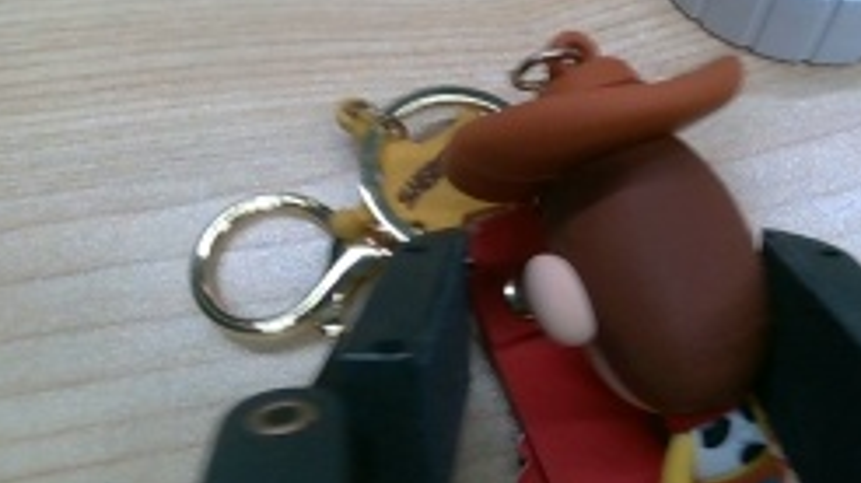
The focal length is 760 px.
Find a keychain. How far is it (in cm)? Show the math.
Pixel: (411, 204)
Edges: (217, 325), (485, 95)
Span in the image = √((485 − 217)² + (325 − 95)²) = 353 px
True span ≈ 5.4 cm
Depth = focal length × true span / span in the image = 760 × 5.4 / 353 = 11.6 cm
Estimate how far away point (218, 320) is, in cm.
11.0
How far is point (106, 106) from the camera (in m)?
0.124
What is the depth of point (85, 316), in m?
0.111
